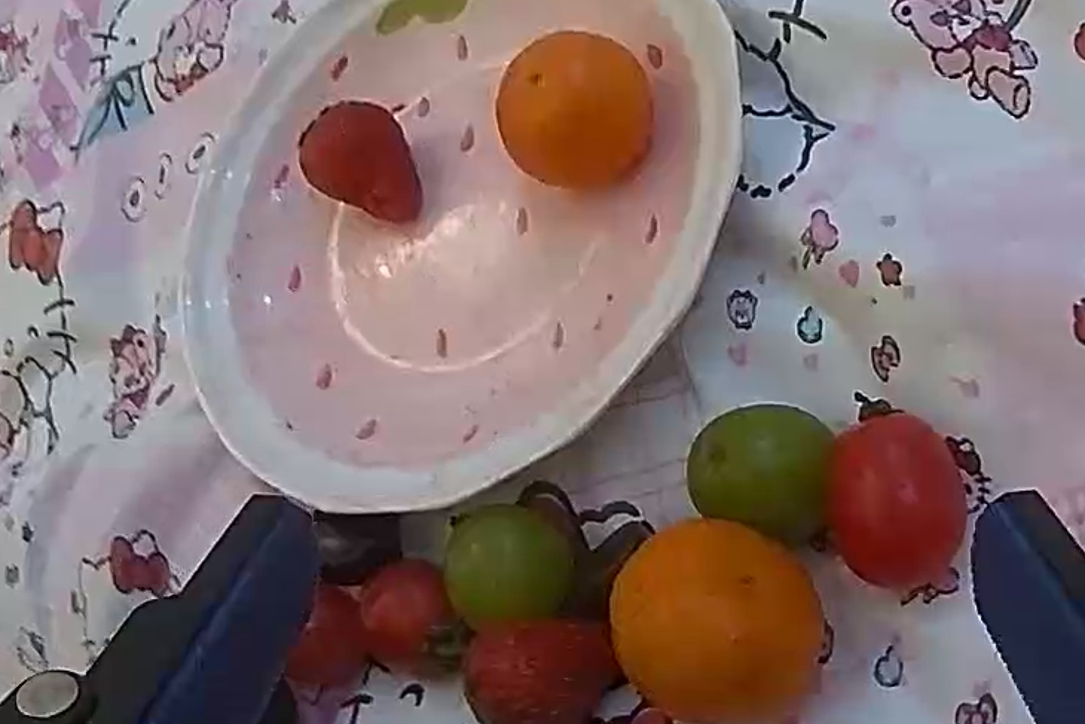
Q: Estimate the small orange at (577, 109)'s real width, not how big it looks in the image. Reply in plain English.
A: Best guess: 1.7 inches.
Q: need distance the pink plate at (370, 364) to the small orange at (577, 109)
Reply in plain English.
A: approx 4.1 inches
